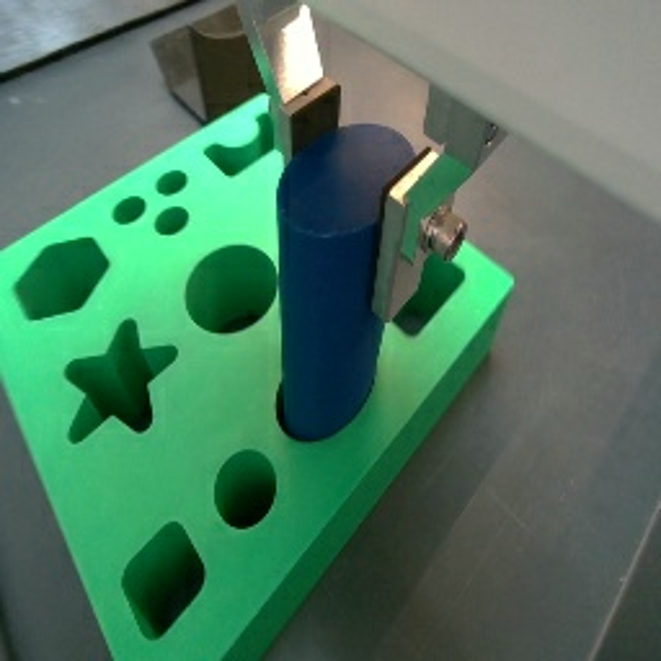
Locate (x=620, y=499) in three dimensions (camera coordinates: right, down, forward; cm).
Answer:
(16.8, 7.0, 22.5)

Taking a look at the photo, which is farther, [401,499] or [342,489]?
[401,499]

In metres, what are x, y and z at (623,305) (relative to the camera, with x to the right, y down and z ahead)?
(0.221, -0.015, 0.294)

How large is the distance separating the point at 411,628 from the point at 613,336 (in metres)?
0.210

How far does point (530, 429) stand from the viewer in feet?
0.805

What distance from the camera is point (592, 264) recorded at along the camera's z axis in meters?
0.314

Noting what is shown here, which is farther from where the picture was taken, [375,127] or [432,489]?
[432,489]

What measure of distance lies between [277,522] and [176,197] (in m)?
0.185

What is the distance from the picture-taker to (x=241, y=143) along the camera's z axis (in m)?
0.305

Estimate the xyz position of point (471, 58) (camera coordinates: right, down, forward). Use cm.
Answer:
(2.4, -3.4, 6.5)

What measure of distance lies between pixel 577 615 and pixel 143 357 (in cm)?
25.3

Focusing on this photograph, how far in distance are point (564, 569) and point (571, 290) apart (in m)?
0.161

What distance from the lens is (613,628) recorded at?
19.3cm

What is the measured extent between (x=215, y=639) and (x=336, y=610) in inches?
2.78

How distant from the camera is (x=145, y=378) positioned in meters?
0.242

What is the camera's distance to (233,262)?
0.847 ft

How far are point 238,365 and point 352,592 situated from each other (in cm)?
10.3

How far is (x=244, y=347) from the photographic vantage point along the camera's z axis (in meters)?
0.213

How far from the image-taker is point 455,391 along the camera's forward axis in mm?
245

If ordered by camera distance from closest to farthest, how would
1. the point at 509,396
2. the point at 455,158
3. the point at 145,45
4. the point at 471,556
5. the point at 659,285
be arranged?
the point at 455,158 → the point at 471,556 → the point at 509,396 → the point at 659,285 → the point at 145,45

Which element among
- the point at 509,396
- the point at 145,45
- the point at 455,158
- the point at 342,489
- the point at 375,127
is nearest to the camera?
the point at 455,158

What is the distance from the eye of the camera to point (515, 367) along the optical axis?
0.878ft

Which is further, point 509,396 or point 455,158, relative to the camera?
point 509,396
